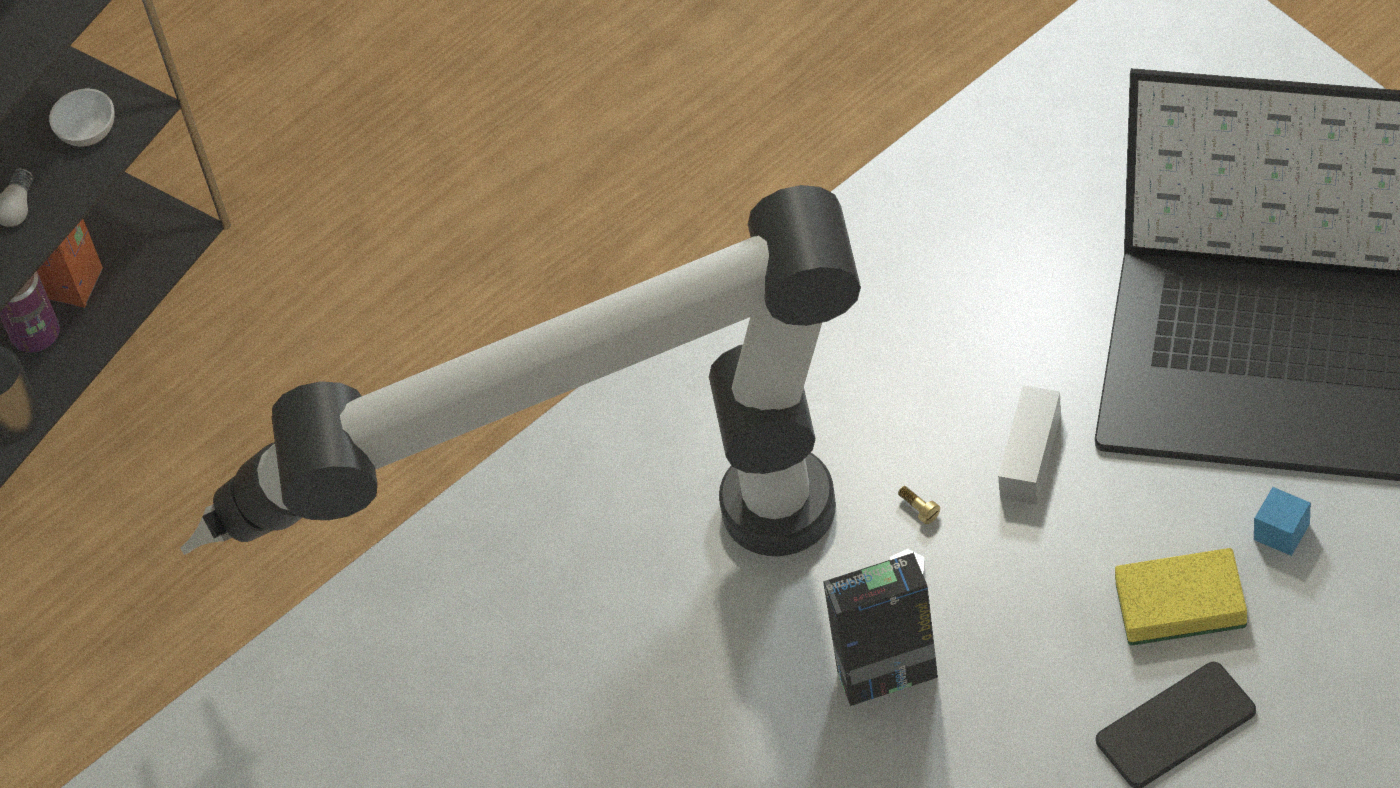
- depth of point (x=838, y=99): 16.8 ft
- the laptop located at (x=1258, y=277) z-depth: 12.7 ft
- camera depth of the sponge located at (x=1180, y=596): 12.0 ft
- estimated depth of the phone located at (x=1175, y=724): 11.8 ft
